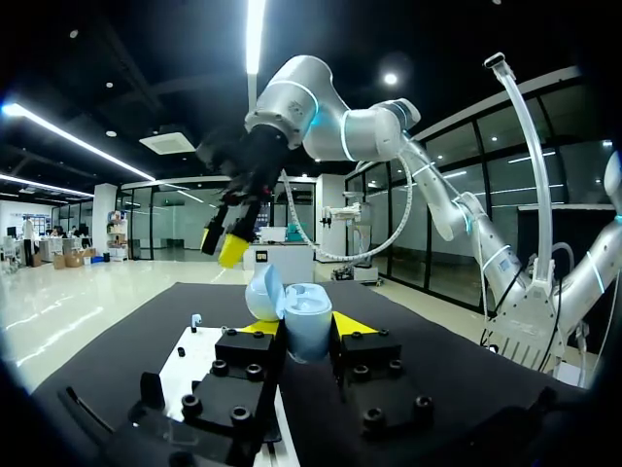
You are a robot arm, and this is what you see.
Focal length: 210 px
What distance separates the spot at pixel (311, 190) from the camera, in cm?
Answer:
506.6
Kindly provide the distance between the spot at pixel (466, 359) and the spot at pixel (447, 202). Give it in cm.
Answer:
49.5
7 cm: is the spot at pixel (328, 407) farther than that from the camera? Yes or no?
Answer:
Yes.
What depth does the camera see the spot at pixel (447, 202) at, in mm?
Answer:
548
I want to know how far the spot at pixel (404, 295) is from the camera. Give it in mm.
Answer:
2458
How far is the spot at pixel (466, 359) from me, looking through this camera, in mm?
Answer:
202
